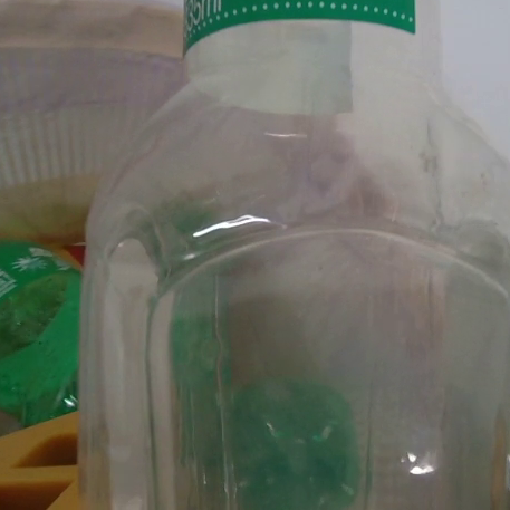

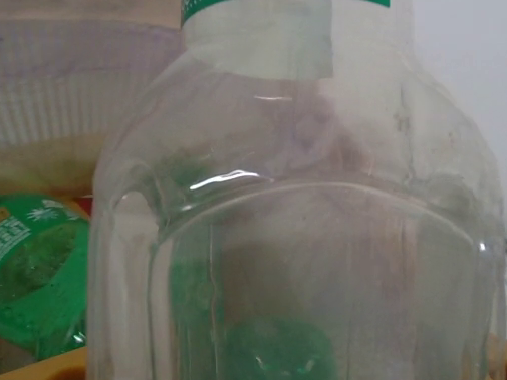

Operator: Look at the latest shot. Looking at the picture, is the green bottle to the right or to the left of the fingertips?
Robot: left
